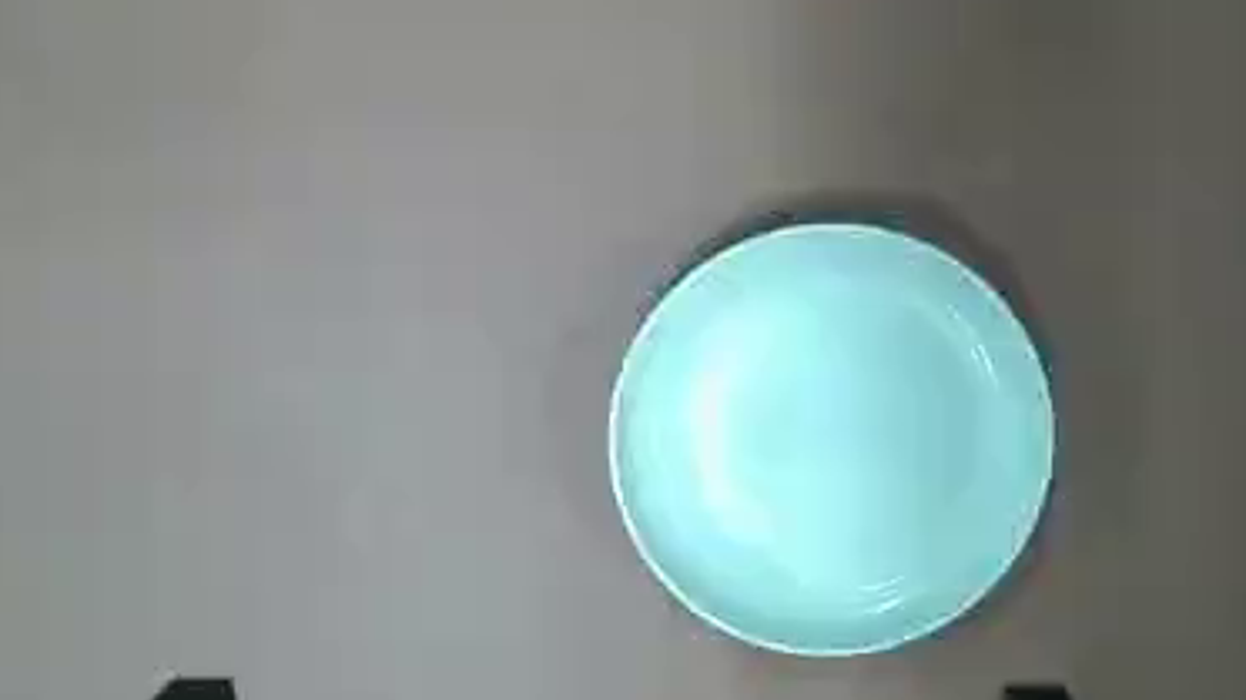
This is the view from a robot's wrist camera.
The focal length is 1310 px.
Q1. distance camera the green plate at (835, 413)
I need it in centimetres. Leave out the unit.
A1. 60.4

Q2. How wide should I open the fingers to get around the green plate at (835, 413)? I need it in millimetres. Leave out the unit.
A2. 200

